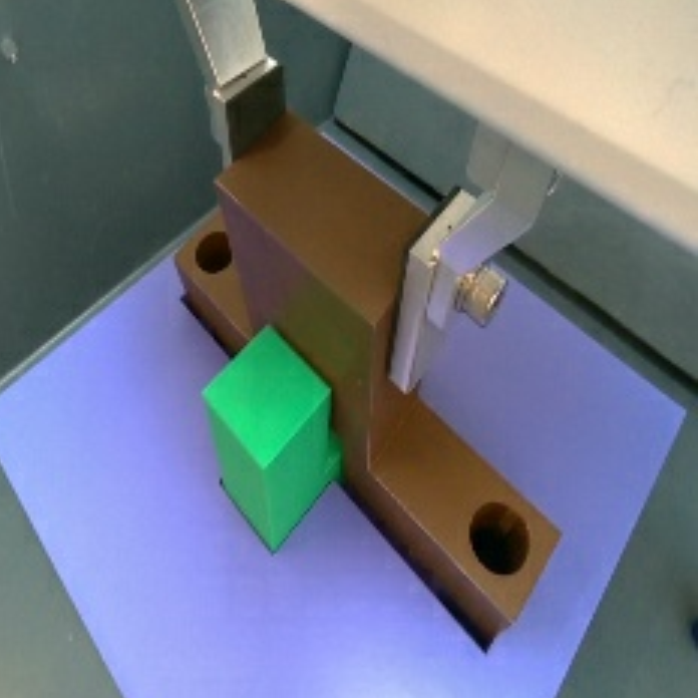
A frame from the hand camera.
The green block at x=278, y=428 has a width of 58 mm.
